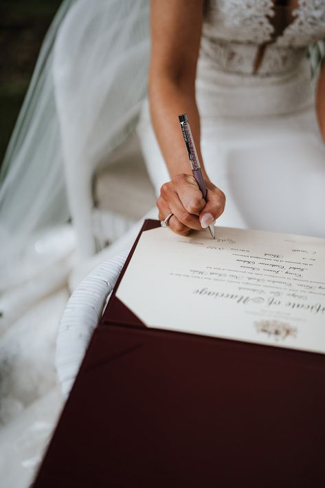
Give me the width of the ballpoint pen at x=194, y=160, please. -> 8 millimeters
How far into the scene is the ballpoint pen at x=194, y=160, counting from the camera? -> 620 millimeters
